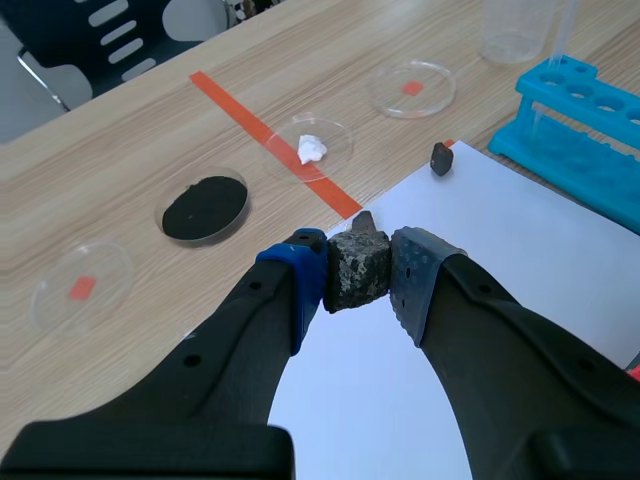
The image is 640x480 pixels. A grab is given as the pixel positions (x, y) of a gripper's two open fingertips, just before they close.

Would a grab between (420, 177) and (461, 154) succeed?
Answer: Yes

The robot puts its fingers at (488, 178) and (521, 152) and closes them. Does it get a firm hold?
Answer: No

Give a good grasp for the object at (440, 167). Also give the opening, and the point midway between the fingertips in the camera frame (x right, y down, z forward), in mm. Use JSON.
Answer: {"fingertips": [[418, 163], [464, 166]], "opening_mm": 39, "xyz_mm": [105, -73, 351]}

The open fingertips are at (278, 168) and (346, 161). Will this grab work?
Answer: No

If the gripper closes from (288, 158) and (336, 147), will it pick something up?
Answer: Yes

